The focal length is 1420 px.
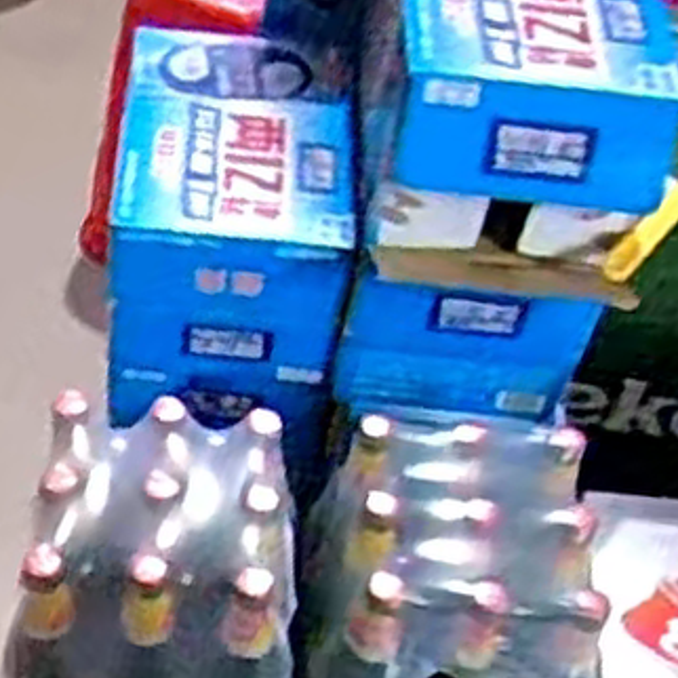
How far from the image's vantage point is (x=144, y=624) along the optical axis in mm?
985

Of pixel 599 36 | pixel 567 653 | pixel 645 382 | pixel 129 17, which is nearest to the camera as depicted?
pixel 567 653

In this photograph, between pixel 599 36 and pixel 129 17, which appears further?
pixel 129 17

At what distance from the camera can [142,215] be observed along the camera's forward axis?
1.163 metres

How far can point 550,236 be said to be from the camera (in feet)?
3.800

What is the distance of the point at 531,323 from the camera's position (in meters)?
1.193

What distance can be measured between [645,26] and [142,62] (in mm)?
453

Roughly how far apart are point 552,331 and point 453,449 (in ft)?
0.529

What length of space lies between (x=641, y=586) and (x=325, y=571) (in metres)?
0.268

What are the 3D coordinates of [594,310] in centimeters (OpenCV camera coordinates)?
(20.1, -2.1, 115.2)

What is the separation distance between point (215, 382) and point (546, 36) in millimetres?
419

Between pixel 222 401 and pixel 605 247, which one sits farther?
pixel 222 401

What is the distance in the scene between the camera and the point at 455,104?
106.0cm

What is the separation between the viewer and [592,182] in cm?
110.1

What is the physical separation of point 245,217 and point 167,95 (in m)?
0.199

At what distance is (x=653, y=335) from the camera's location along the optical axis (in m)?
1.261

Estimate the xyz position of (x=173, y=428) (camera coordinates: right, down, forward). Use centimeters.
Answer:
(-12.5, 6.8, 106.7)

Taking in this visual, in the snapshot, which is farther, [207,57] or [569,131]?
[207,57]

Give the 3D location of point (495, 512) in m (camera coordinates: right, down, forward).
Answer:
(0.114, 0.127, 1.046)

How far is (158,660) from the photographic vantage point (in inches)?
40.72

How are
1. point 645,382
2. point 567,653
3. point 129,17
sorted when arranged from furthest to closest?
point 129,17
point 645,382
point 567,653

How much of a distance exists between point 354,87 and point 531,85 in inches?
9.59

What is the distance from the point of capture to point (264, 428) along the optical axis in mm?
1075
